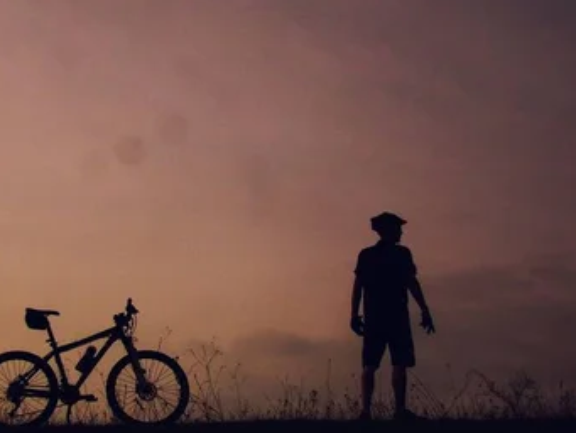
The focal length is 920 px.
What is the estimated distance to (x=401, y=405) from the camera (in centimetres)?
1275

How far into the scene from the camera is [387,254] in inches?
522

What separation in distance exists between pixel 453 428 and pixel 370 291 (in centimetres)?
265

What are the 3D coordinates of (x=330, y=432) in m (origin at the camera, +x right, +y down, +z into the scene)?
(0.50, 2.54, 10.78)

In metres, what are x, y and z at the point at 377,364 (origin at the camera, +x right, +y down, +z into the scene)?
(1.26, 2.09, 13.01)

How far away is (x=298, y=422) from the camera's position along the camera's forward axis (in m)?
12.1

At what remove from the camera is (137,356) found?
13.1m

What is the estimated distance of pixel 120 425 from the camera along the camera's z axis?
11923mm

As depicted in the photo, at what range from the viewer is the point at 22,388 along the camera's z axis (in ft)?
42.2

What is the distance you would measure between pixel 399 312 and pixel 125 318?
3933mm

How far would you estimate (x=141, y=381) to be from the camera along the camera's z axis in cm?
1287

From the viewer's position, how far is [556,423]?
1165 cm

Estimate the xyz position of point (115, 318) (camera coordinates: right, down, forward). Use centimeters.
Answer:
(-250, 148, 1317)

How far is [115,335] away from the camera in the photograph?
13.1 m
